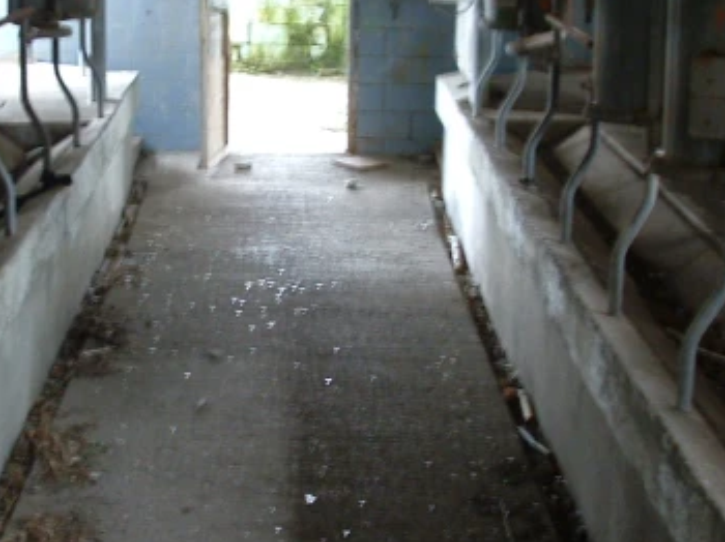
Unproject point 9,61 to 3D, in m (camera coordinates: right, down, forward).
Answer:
(-2.39, -1.42, 9.98)

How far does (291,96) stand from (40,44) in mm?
4804

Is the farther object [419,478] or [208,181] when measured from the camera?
[208,181]

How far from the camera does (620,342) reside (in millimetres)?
3832

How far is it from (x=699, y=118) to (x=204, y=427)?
237 centimetres

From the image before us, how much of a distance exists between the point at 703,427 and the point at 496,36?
183 inches

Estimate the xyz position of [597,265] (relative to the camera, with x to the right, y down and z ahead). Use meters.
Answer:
(0.76, -0.02, 4.91)

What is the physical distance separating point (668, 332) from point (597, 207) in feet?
5.27

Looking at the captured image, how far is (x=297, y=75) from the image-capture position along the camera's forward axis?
1685cm

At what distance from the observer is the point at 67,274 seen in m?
5.99

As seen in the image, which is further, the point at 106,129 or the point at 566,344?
the point at 106,129

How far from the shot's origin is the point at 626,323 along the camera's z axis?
13.2ft

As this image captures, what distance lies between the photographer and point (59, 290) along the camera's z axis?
5.76m

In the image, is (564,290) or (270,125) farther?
(270,125)

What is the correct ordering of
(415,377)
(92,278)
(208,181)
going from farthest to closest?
1. (208,181)
2. (92,278)
3. (415,377)

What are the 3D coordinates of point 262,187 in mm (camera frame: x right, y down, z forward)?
(-627, -523, 9324)

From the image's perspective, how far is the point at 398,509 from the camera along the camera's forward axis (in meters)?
4.43

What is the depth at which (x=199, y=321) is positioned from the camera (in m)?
6.33

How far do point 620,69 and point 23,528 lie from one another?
2.12m

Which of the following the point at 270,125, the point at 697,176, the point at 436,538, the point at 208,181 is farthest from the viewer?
the point at 270,125

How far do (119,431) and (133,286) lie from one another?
194 cm

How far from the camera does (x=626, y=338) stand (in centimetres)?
388

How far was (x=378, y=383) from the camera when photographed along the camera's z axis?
5.58 m
